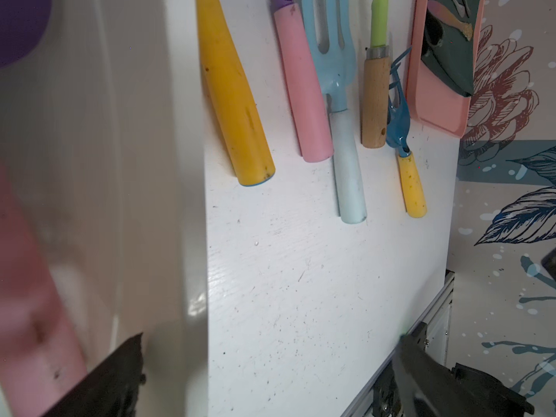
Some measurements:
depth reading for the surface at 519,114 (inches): 21.3
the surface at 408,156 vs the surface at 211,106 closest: surface at 211,106
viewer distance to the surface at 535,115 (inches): 20.6
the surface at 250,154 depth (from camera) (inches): 6.1
